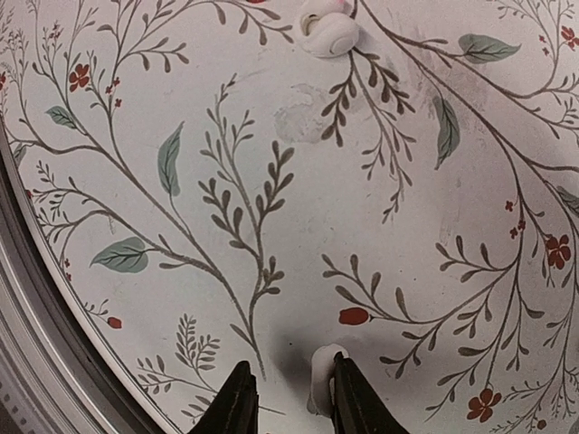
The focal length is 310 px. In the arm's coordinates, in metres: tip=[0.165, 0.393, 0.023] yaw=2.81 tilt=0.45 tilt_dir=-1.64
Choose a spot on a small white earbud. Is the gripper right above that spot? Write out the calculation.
Small white earbud: pixel (327, 33)
Where the gripper would land: (299, 353)
Gap right in the picture: about 0.013 m
Gap up in the picture: about 0.112 m
Picture right, in the arm's axes = (cos(yaw), sin(yaw)) = (cos(2.81), sin(2.81)) = (-0.946, 0.326)
Picture up, in the arm's axes = (-sin(yaw), cos(yaw)) = (-0.326, -0.946)
Move = gap right * picture right + gap up * picture up = 0.013 * (-0.946, 0.326) + 0.112 * (-0.326, -0.946) = (-0.049, -0.102) m
Goal = tip + move = (0.165, 0.393) + (-0.049, -0.102) = (0.116, 0.291) m
Length of the move = sqrt((-0.049)^2 + (-0.102)^2) = 0.113 m
Lined up (within 0.02 m)? 0.113 >= 0.02, so no
